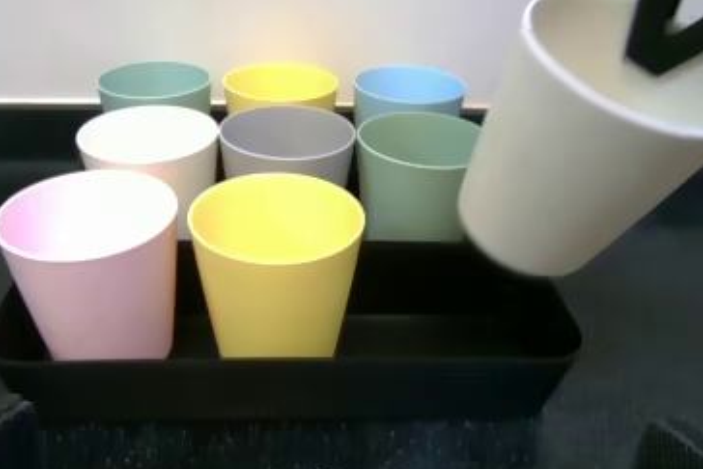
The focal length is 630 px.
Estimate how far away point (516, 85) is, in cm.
19.0
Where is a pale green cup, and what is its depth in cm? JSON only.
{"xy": [418, 145], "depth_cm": 36.7}
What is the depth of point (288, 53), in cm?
45.7
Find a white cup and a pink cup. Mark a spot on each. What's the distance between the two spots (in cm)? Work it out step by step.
White cup: pixel (601, 134), depth ≈ 17.2 cm
Pink cup: pixel (82, 230), depth ≈ 29.3 cm
Difference in the image plane ≈ 18.7 cm
Depth difference = 29.3 - 17.2 = 12.1 cm
Total distance = sqrt(difference in the image plane^2 + depth difference^2) = sqrt(18.7^2 + 12.1^2) = 22.3 cm
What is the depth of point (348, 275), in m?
0.260
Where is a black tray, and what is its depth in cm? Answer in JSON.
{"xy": [460, 338], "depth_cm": 32.8}
